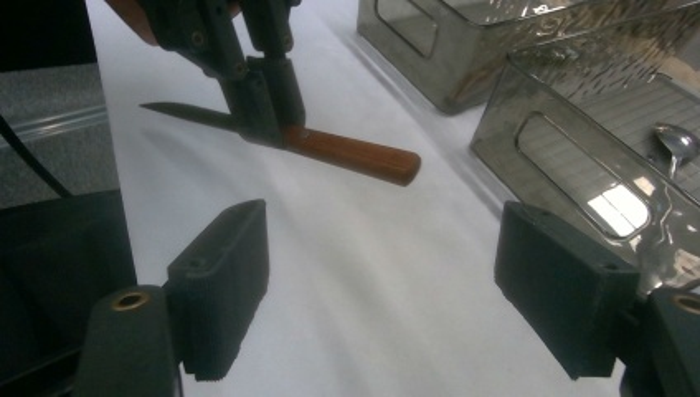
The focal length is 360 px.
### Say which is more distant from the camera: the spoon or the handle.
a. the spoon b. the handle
a

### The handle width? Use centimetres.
1.5 centimetres.

